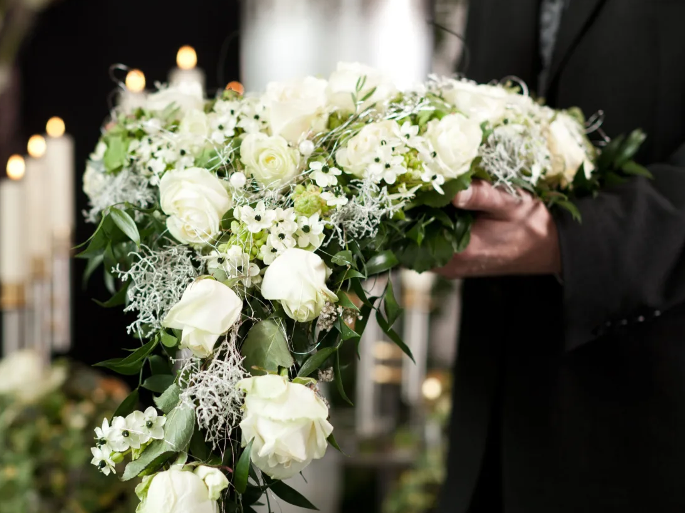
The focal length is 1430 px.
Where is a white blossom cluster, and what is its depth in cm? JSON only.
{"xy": [125, 437], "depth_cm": 116.0}
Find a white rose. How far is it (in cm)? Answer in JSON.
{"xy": [282, 426], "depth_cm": 111.8}
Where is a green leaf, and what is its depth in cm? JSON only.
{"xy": [165, 444], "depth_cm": 115.6}
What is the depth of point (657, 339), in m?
1.581
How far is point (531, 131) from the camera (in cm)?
139.6
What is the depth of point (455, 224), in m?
1.359
